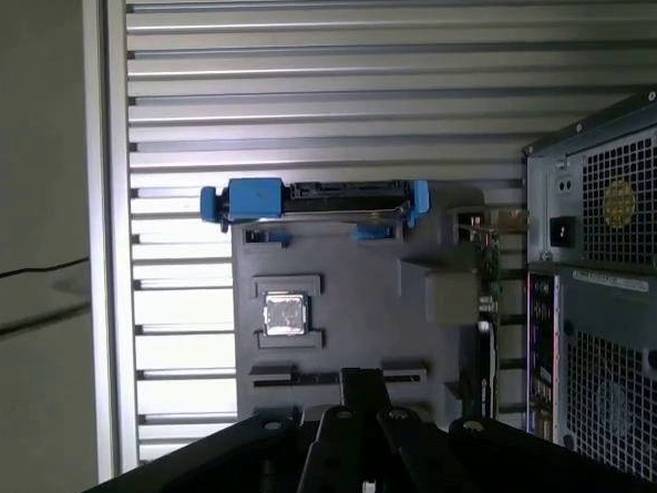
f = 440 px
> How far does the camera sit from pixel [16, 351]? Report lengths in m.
1.158 m
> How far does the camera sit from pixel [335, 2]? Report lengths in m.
0.375 m
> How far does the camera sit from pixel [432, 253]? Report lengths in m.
0.372 m
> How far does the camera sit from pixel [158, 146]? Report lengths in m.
0.378 m
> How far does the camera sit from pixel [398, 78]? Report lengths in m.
0.377 m
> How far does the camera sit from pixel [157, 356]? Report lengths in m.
0.380 m
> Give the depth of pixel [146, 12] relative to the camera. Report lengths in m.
0.376 m
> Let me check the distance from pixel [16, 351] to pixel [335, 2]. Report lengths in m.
1.247 m
